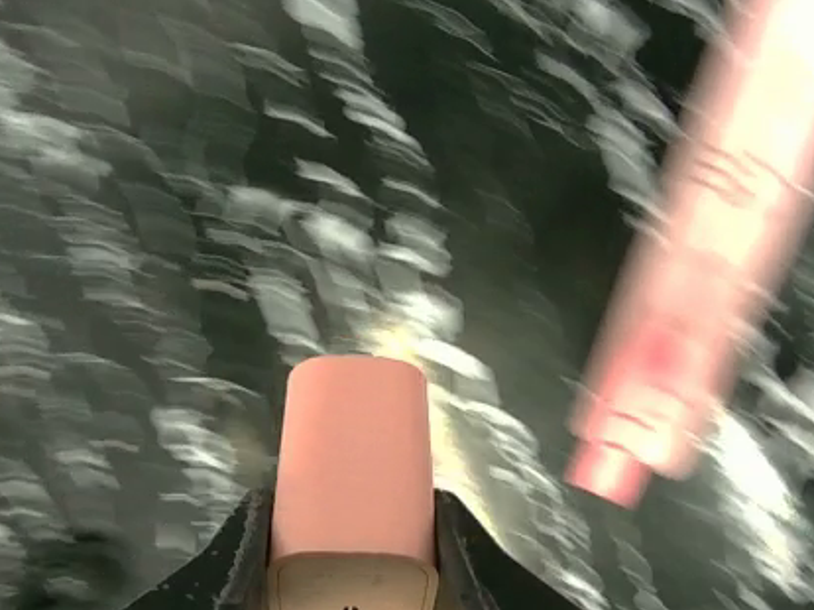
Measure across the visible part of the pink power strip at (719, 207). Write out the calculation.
Actual size ≈ 6.4 cm
Edge pixels: (662, 184), (800, 241)
Size in pixels = √((800 - 662)² + (241 - 184)²) = 149 px
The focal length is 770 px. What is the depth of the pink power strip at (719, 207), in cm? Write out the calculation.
Distance = focal length · actual size / size in pixels = 770 · 6.4 / 149 = 33.1 cm
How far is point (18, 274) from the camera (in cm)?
49.4
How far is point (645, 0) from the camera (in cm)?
32.9
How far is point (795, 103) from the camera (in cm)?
29.6
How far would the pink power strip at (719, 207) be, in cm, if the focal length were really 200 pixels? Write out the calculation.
Distance = focal length · actual size / size in pixels = 200 · 6.4 / 149 = 8.6 cm
